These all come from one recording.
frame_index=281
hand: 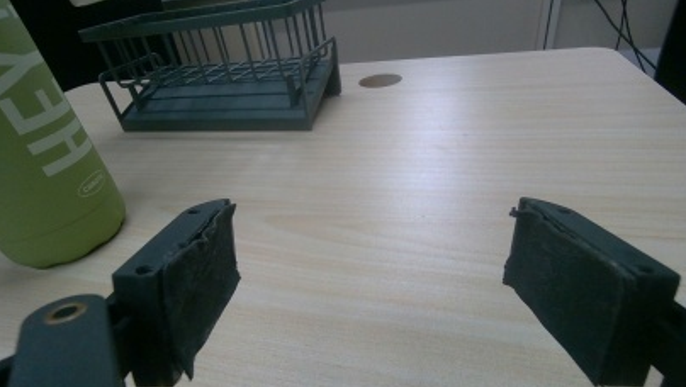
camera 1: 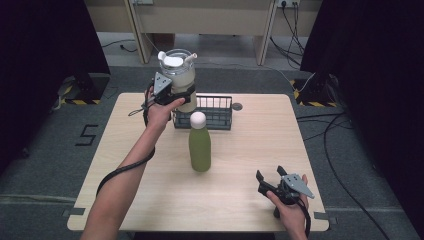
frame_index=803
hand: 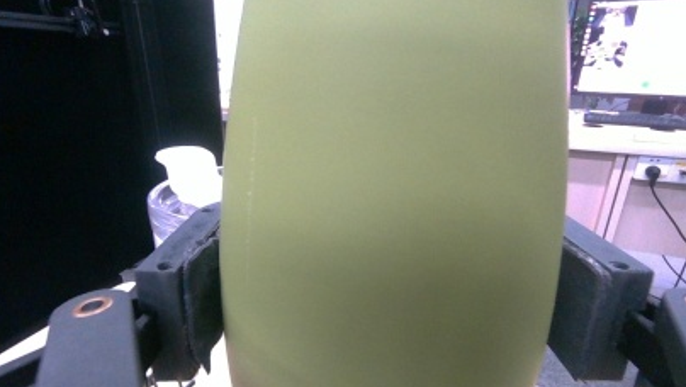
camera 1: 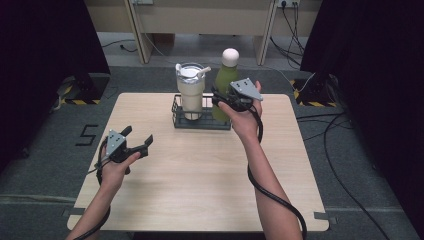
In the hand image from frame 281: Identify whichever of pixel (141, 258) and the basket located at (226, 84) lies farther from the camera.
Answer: The basket located at (226, 84)
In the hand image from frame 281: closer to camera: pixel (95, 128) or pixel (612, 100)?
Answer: Pixel (612, 100)
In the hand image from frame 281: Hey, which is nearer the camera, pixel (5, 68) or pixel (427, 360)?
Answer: Pixel (427, 360)
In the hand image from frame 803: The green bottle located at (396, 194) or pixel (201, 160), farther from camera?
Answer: Pixel (201, 160)
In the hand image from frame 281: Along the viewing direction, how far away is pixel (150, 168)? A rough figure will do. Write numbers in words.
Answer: Thirty-one centimetres
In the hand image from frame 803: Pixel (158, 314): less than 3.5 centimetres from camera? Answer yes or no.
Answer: No
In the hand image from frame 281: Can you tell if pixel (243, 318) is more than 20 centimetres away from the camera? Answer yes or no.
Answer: No
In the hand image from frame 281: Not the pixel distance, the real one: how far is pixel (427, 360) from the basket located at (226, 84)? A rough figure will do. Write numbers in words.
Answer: Thirty-four centimetres
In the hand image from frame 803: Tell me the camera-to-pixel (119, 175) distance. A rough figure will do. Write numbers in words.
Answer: One hundred thirty-two centimetres
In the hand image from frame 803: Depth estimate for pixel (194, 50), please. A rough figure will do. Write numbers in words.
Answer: One hundred thirty-seven centimetres
